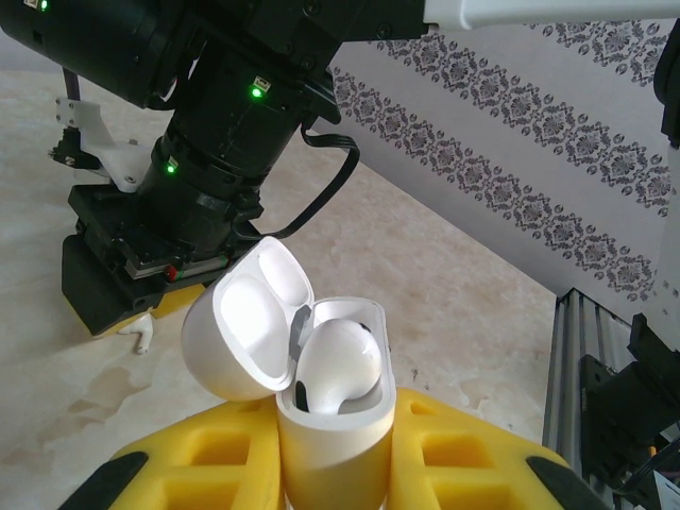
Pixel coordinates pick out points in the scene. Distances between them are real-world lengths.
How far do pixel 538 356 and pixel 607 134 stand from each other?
37.4cm

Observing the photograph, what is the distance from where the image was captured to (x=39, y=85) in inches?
19.35

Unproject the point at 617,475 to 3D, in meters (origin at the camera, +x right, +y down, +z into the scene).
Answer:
(0.260, 0.198, 0.377)

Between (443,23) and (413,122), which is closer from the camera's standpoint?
(443,23)

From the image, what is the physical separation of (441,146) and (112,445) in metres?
0.69

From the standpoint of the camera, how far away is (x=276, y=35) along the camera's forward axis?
0.527 ft

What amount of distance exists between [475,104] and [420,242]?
28.6 centimetres

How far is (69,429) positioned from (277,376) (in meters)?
0.22

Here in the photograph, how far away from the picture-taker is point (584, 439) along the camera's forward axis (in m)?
0.41

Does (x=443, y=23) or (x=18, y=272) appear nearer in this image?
(x=443, y=23)

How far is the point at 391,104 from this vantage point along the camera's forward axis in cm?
77.7

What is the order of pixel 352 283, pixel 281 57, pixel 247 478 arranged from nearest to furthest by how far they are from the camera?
1. pixel 247 478
2. pixel 281 57
3. pixel 352 283

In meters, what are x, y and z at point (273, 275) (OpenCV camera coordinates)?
(-0.014, 0.004, 0.102)

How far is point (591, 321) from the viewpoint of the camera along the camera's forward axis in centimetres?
64.7

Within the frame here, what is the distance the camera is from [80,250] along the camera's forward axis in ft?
0.76

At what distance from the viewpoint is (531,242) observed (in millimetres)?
731

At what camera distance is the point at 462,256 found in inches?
24.71

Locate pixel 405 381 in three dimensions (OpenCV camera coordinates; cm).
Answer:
(6.4, 10.9, 36.8)

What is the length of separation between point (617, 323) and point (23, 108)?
2.889ft

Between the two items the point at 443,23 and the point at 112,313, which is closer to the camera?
the point at 443,23

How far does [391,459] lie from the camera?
6.6cm

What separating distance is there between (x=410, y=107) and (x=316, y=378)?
0.76 m

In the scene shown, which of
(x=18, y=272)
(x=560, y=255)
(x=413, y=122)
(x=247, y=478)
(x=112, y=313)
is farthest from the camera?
(x=413, y=122)
